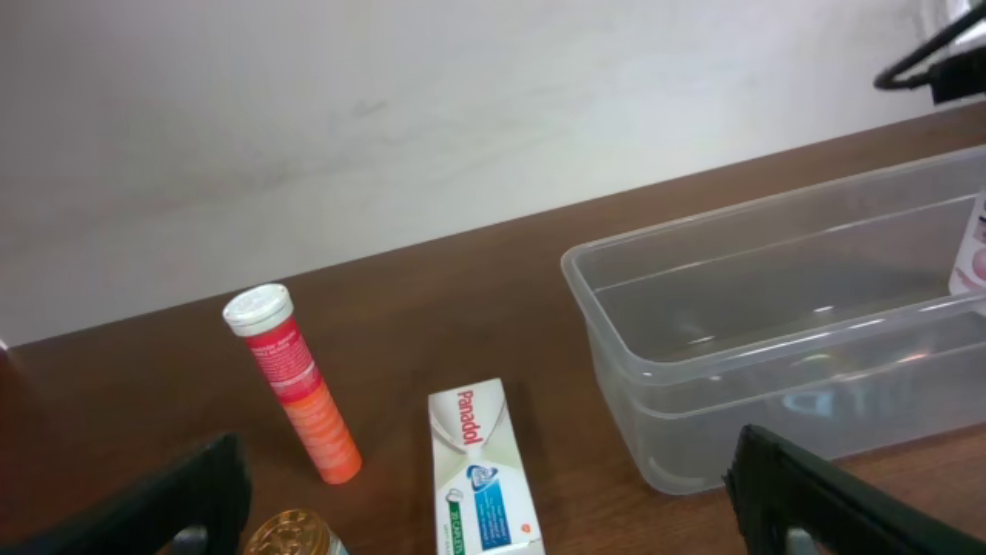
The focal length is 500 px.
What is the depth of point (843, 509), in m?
0.066
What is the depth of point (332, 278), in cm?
59.5
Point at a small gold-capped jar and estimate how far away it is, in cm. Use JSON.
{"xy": [293, 534], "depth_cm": 23.2}
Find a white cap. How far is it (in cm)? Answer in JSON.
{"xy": [258, 309], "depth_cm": 25.3}
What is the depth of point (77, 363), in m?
0.541
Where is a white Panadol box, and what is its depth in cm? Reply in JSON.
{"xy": [484, 506], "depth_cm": 25.5}
